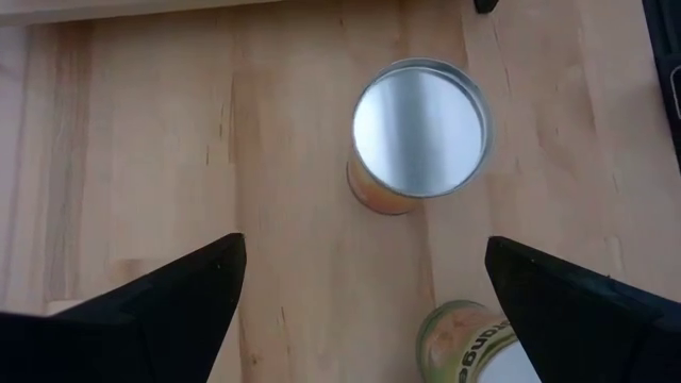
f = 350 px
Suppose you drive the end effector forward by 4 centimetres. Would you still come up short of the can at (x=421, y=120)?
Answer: Yes.
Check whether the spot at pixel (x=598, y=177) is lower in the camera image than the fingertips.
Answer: No.
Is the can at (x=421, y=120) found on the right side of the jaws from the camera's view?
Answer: Yes.
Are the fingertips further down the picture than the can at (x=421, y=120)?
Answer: Yes.
